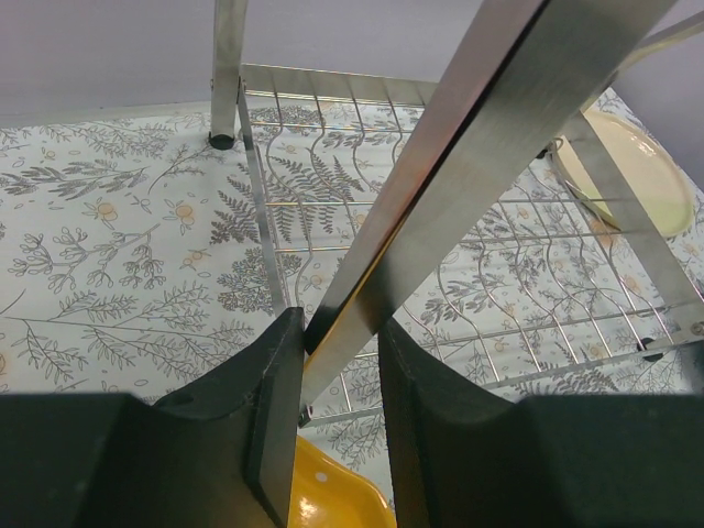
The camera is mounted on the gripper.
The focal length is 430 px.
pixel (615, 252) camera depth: 485 millimeters
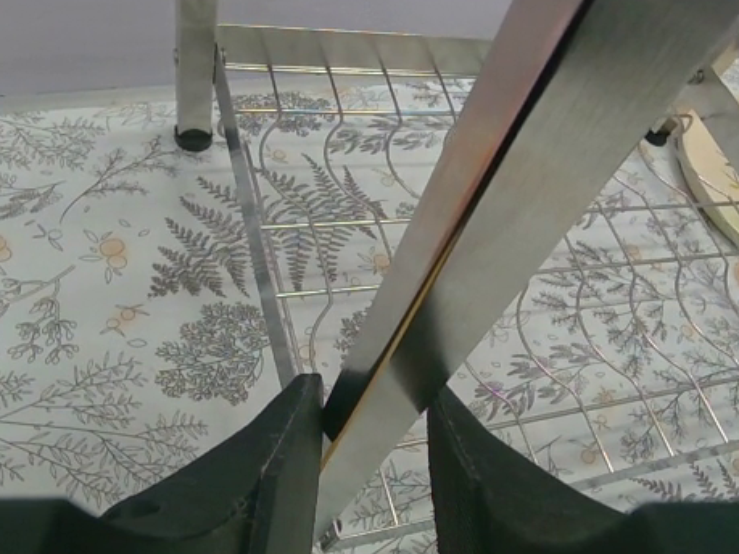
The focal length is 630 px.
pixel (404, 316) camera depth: 99 millimeters
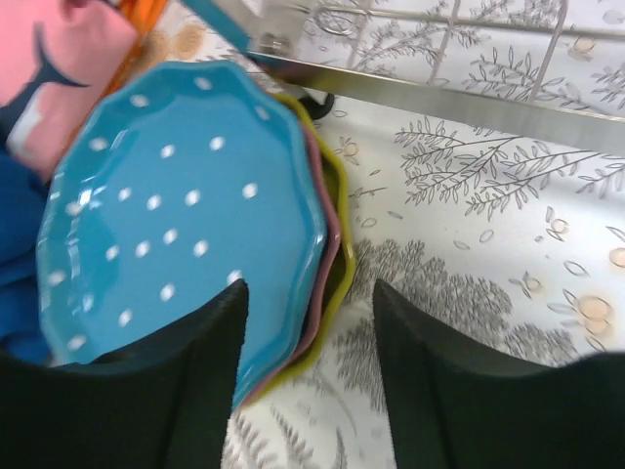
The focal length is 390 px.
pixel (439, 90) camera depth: 125 millimeters
